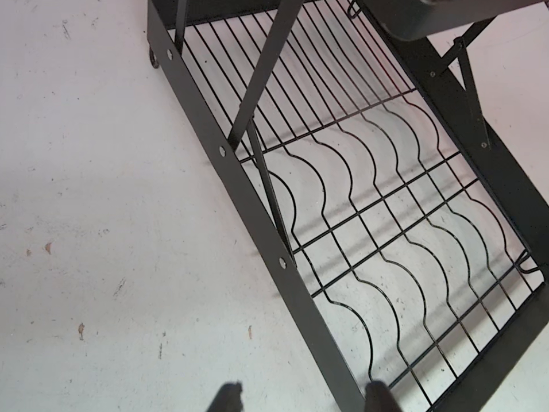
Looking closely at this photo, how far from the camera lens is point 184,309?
31.4cm

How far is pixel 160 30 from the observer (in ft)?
1.091

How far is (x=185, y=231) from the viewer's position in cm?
33.6

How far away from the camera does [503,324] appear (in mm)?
371

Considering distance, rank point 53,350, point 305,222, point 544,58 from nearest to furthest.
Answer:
point 53,350
point 305,222
point 544,58

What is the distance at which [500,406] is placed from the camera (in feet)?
1.174

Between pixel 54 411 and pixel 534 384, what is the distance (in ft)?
1.383

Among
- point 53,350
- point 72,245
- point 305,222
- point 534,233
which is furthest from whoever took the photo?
point 534,233

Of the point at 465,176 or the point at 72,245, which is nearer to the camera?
the point at 72,245

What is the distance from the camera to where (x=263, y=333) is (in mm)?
323

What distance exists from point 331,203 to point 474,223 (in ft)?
0.557

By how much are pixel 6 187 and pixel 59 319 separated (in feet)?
0.342

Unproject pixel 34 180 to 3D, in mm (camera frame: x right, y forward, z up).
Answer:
(-186, 317, 20)

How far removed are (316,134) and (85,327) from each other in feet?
0.856

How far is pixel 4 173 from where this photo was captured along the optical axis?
313 millimetres

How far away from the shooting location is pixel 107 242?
316mm

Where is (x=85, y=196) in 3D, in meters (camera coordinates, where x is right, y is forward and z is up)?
(-0.151, 0.323, 0.008)

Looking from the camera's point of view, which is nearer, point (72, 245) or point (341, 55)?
point (72, 245)

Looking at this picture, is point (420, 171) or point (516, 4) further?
point (420, 171)

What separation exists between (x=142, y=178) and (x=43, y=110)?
97 mm

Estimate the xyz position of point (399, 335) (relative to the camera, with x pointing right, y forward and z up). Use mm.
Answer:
(114, 346, -108)

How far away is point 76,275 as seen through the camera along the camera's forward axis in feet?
0.990

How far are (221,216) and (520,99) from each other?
19.29 inches
